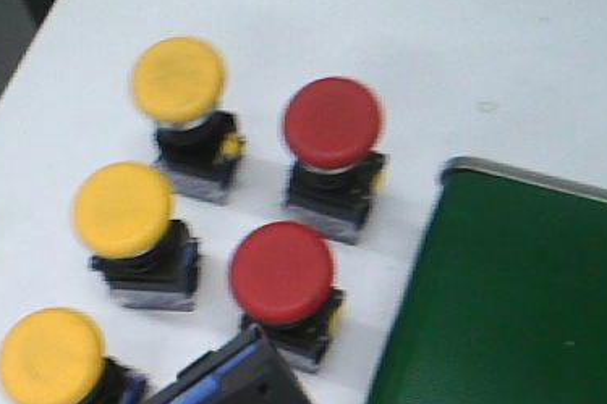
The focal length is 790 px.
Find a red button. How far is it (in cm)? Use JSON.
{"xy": [334, 118], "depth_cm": 29.6}
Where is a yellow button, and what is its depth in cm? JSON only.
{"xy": [54, 353], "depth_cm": 27.7}
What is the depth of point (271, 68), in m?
0.396
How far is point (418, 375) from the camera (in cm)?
26.6
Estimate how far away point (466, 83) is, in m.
0.381
